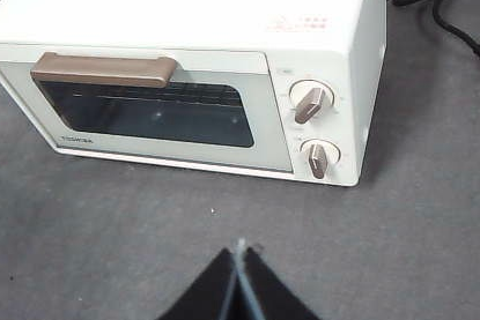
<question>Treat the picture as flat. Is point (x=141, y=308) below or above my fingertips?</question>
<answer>below</answer>
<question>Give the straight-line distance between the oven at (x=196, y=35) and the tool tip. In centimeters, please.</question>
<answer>around 31.5 cm</answer>
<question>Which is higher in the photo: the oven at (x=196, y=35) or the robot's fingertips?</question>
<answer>the oven at (x=196, y=35)</answer>
